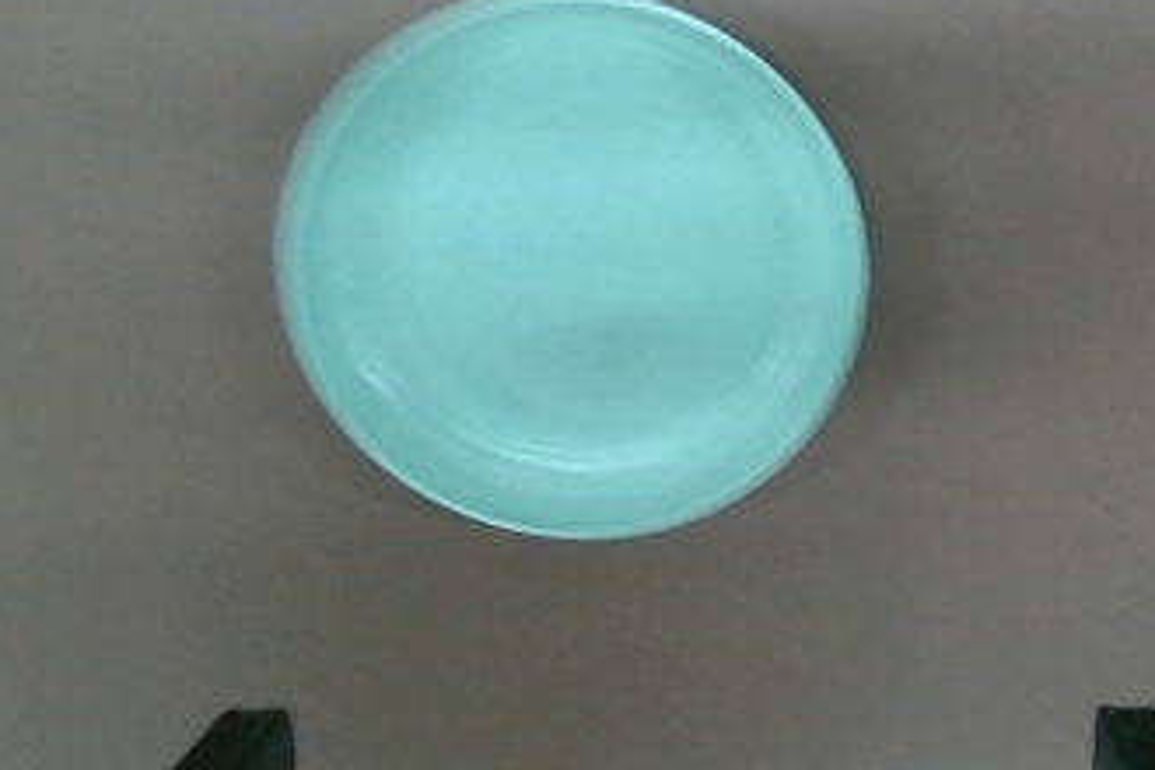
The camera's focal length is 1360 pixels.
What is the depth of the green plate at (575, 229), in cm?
46.5
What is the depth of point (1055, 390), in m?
0.52
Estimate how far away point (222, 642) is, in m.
0.52
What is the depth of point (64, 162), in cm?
46.9
